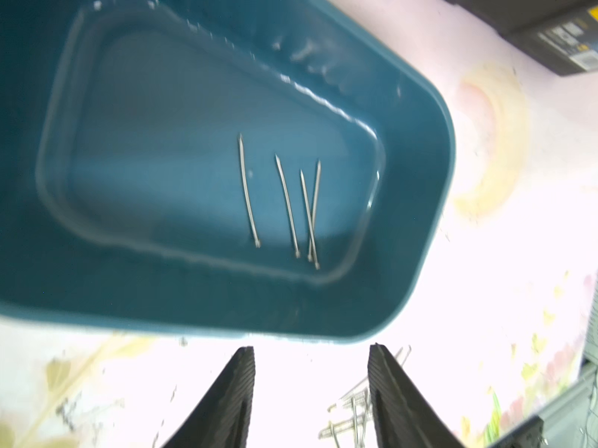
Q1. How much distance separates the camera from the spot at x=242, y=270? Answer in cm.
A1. 19

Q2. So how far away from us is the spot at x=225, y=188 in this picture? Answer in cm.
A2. 18

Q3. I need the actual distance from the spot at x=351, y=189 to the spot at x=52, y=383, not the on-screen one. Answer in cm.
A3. 24

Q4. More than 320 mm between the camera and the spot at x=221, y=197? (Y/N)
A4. N.

